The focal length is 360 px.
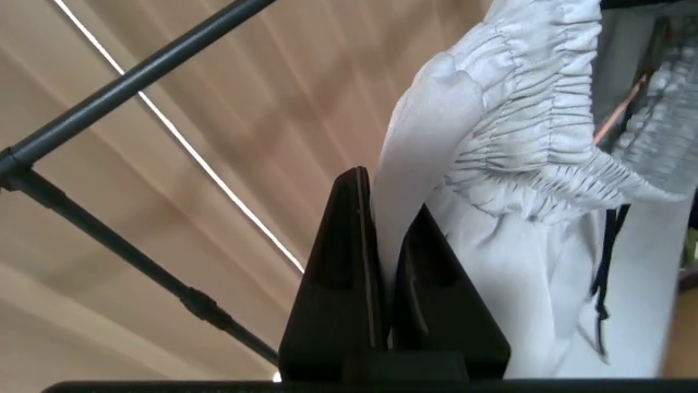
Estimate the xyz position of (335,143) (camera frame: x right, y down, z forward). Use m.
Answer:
(-0.020, -0.125, 0.848)

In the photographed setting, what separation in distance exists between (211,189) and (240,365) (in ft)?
2.163

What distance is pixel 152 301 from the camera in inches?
33.48

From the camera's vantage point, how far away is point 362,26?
739 millimetres

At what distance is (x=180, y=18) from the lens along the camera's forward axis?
1.957 feet

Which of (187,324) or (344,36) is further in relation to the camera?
(187,324)

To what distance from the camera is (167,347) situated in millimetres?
927

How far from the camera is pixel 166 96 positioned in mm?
628

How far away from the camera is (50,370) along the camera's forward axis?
81.7 cm

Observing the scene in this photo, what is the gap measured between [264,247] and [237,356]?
0.443 meters

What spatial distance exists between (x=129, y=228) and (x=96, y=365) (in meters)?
0.428

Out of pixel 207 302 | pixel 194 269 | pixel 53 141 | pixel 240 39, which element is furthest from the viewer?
pixel 194 269

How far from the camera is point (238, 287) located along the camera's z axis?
36.85 inches

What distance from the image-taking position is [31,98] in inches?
22.01

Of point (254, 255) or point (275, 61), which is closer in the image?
point (275, 61)

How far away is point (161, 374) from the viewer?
3.247 ft

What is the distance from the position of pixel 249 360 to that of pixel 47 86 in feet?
2.994

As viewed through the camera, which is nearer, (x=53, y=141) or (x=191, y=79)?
(x=53, y=141)

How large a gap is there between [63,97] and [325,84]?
467mm

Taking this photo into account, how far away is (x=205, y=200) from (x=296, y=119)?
0.861ft

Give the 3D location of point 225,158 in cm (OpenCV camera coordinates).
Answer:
(-24.7, -7.7, 73.9)

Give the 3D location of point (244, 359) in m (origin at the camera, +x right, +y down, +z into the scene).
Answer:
(-0.312, 0.518, 1.113)

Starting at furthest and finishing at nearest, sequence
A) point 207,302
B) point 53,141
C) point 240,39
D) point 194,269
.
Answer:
point 194,269 → point 240,39 → point 207,302 → point 53,141
